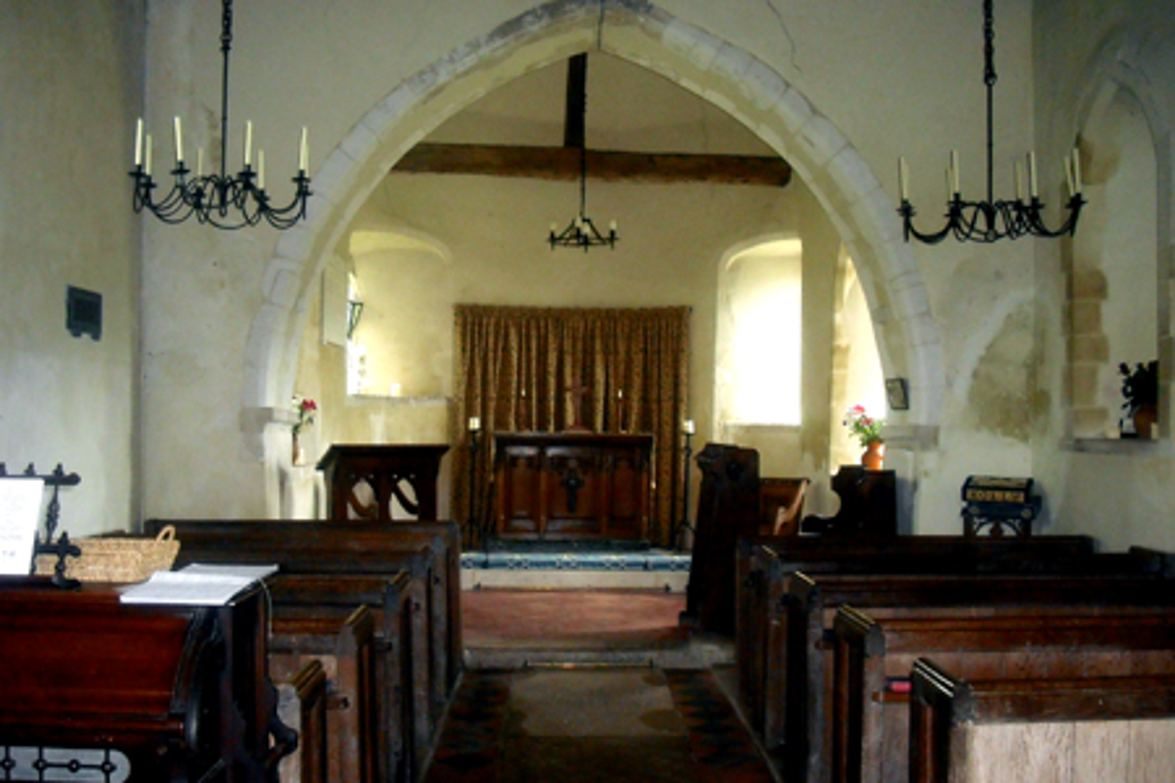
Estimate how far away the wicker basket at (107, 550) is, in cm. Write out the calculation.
Opposite edges: (35, 568), (179, 549)
True size ~ 30.3 cm
Size in pixels = sqrt((179 - 35)**2 + (568 - 549)**2) = 145 px
Focal length ~ 960 px
Distance = focal length * true size / size in pixels = 960 * 30.3 / 145 = 200.6 cm
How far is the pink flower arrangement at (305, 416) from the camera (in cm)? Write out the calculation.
Opposite edges: (301, 397), (297, 435)
True size ~ 29.2 cm
Size in pixels = sqrt((301 - 297)**2 + (435 - 397)**2) = 38 px
Distance = focal length * true size / size in pixels = 960 * 29.2 / 38 = 737.7 cm
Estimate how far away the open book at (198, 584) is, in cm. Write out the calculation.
Opposite edges: (119, 599), (278, 566)
True size ~ 31.1 cm
Size in pixels = sqrt((278 - 119)**2 + (599 - 566)**2) = 162 px
Distance = focal length * true size / size in pixels = 960 * 31.1 / 162 = 184.3 cm
